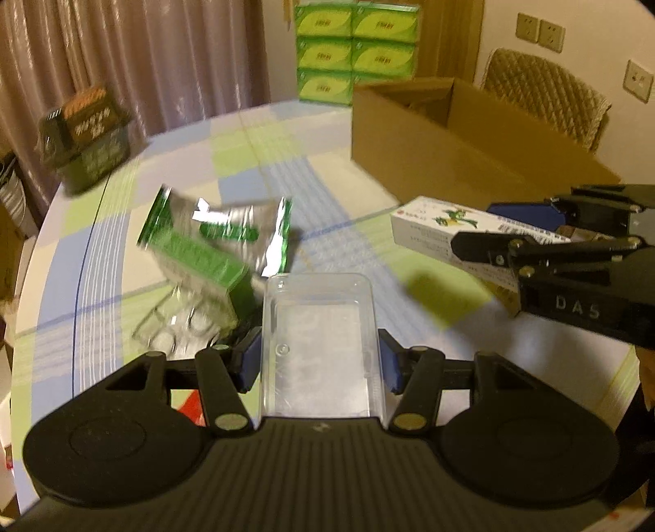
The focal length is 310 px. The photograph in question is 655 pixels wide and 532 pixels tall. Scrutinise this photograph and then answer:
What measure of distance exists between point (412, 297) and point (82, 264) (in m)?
0.42

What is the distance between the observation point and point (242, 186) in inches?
16.88

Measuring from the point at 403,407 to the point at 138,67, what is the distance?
158.0 centimetres

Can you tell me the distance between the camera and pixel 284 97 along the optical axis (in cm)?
124.7

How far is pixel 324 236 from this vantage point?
35.7 cm

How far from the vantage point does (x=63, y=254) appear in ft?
1.11

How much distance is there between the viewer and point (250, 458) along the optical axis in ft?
0.16

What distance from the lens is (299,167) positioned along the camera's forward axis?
458 millimetres

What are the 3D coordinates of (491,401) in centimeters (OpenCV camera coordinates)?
(4.2, 3.5, 6.1)

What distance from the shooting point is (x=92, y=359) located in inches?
9.49

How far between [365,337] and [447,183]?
0.23 metres

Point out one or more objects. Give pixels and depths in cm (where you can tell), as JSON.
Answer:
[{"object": "desk", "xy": [369, 262], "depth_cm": 32.8}, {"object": "silver foil pouch", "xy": [246, 231], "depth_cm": 30.9}, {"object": "green carton", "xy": [197, 258], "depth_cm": 26.0}, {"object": "clear packet", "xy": [180, 323]}, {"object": "clear plastic tray", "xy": [321, 340]}]

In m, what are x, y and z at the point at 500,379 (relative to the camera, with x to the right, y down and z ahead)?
(0.056, 0.037, 0.077)

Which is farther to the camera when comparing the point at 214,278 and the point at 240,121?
the point at 240,121

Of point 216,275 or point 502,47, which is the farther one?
point 502,47

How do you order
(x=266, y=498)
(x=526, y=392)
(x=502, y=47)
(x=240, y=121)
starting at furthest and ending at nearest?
(x=502, y=47), (x=240, y=121), (x=526, y=392), (x=266, y=498)

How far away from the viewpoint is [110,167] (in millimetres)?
480

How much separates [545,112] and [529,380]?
91.9 cm
